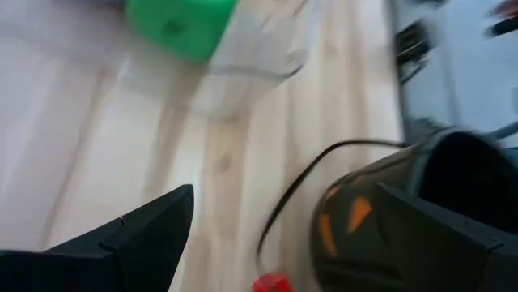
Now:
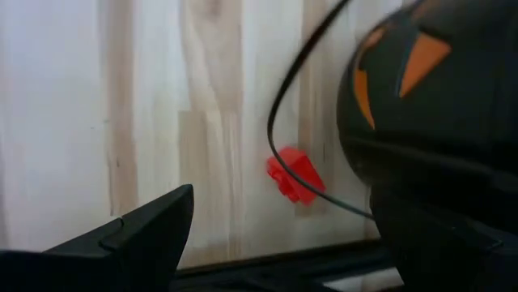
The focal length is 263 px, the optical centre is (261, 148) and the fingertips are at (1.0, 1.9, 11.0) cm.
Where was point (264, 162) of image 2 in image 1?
[251, 284]
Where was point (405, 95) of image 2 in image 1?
[350, 234]
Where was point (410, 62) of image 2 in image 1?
[352, 212]
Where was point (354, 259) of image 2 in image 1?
out of view
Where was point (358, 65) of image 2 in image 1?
[323, 211]
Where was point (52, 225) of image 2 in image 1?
out of view
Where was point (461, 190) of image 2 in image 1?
out of view
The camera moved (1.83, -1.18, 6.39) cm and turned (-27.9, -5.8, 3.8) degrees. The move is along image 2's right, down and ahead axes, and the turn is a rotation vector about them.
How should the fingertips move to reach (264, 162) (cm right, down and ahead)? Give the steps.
In image 1: (251, 284)
Lens distortion: small
Without the rotation = (251, 284) rotated by (27.9, 5.8, -3.8) degrees = (282, 145)
Shift in x = 282 - 264 = 18 px
Pixels from centre = 282 - 261 = 21 px
Depth = (focal length · move right - pixels from centre · move ahead) / shift = (263 · 1.83 - 21 · 6.39) / 18 = (481.29 - 134.19) / 18 = 347.1 / 18 = 19.3 cm
Right of the camera = (x - centre x) · depth / focal length = (264 - 261) · 19.3 / 263 = 0.2 cm
Down from the camera = (y - centre y) · depth / focal length = (162 - 148) · 19.3 / 263 = 1.0 cm
Offset = (right, down, depth) - fingertips = (0.2, 1.0, 19.3) - (1.0, 1.9, 11.0) = (-0.8, -0.9, 8.3) cm
Between the fingers? no
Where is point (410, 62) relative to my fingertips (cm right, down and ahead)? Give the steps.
In image 1: (352, 212)
Lens distortion: small
Without the rotation = (352, 212) rotated by (27.9, 5.8, -3.8) degrees = (384, 74)
Shift in x = 384 - 410 = -26 px
Pixels from centre = 384 - 261 = 123 px
Depth = (focal length · move right - pixels from centre · move ahead) / shift = (263 · 1.83 - 123 · 6.39) / (-26) = (481.29 - 785.97) / (-26) = -304.68 / (-26) = 11.7 cm
Right of the camera = (x - centre x) · depth / focal length = (410 - 261) · 11.7 / 263 = 6.6 cm
Down from the camera = (y - centre y) · depth / focal length = (62 - 148) · 11.7 / 263 = -3.8 cm
Offset = (right, down, depth) - fingertips = (6.6, -3.8, 11.7) - (1.0, 1.9, 11.0) = (5.6, -5.7, 0.7) cm
Between the fingers? no
